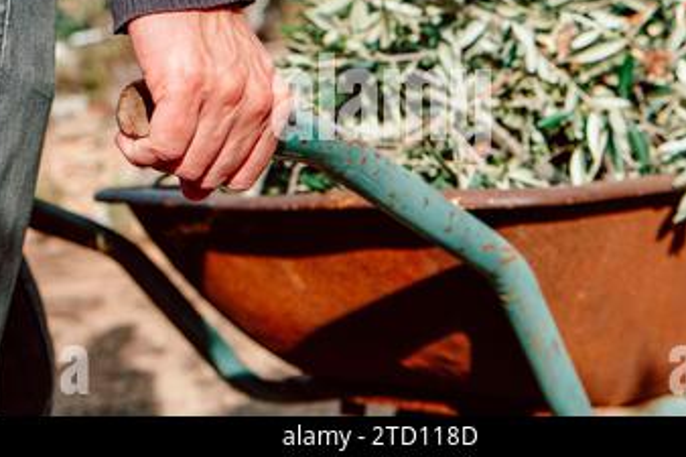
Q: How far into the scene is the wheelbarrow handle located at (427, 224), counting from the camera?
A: The wheelbarrow handle located at (427, 224) sits 1036 mm from the camera.
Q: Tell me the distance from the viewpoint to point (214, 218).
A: Judging by eye, point (214, 218) is 1172 mm from the camera.
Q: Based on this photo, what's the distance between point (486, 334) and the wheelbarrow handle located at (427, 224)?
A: A string stretched from point (486, 334) to the wheelbarrow handle located at (427, 224) would measure 157 mm.
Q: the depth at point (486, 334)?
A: From the viewpoint of this photo, point (486, 334) is 1163 mm away.
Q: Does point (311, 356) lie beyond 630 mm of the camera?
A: yes
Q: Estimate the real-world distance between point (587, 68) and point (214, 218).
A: The direct distance between point (587, 68) and point (214, 218) works out to 303 mm.
